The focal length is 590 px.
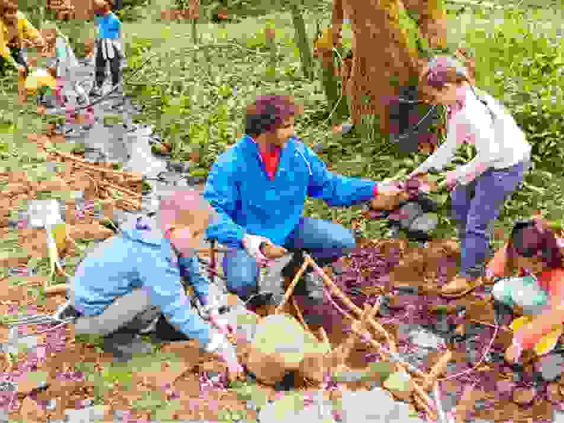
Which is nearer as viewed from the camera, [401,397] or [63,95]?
[401,397]

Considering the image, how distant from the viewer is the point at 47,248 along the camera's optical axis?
417 centimetres

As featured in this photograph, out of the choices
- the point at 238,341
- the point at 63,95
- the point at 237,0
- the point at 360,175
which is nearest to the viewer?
the point at 238,341

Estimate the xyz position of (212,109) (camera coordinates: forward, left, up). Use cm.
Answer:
(687, 82, 119)

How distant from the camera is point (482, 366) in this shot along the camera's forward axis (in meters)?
3.24

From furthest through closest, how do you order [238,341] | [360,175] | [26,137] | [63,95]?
[63,95] → [26,137] → [360,175] → [238,341]

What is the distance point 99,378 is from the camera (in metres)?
2.85

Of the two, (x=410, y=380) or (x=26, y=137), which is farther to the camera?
(x=26, y=137)

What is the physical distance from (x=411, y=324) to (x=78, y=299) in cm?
201

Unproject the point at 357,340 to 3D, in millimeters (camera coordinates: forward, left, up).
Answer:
(3499, -448, -770)

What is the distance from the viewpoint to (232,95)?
7.13m

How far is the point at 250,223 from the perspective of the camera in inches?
141

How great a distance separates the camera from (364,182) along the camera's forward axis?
362cm

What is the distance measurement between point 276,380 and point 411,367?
689 millimetres

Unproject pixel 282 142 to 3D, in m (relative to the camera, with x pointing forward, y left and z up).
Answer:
(3.24, 0.00, 0.38)

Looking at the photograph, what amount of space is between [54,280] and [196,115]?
3.44 meters

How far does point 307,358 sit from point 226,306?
113 centimetres

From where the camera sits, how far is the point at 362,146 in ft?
17.6

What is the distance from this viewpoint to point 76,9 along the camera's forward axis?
12.2 metres

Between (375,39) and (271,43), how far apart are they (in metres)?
3.39

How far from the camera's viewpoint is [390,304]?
389 cm

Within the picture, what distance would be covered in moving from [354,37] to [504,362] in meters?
3.13

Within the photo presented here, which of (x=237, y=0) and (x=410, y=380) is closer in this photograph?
(x=410, y=380)
